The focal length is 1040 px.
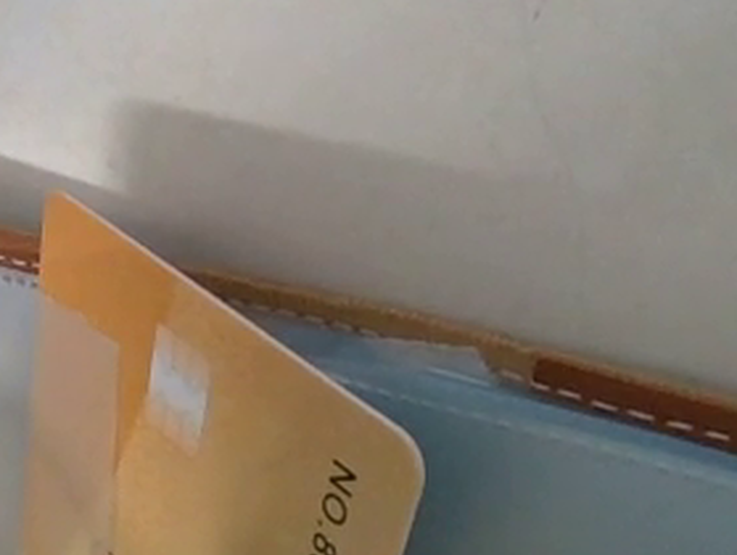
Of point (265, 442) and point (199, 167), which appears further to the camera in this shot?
point (199, 167)

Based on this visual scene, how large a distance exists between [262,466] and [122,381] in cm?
2.1

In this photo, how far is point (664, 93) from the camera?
91 mm

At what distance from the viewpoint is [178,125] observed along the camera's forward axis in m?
0.114

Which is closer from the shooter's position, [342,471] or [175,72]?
[342,471]

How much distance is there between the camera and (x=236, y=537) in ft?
0.297

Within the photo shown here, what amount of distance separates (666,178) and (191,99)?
0.049 meters

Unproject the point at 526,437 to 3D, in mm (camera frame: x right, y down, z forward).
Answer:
(14, 15, 96)

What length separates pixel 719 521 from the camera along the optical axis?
0.294 feet

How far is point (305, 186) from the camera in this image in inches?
4.23

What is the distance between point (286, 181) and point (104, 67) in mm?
27

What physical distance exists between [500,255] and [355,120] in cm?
1.9

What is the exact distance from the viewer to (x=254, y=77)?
0.108 m

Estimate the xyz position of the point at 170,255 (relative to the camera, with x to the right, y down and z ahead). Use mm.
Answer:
(-22, -3, 117)

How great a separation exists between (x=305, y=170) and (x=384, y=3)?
18 mm

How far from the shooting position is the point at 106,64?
117 millimetres

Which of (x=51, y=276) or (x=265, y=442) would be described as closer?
(x=265, y=442)

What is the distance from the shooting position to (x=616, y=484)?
9.3cm

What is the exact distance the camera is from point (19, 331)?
4.63 inches

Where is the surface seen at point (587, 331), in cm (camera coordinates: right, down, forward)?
(1.9, 0.5, 9.7)
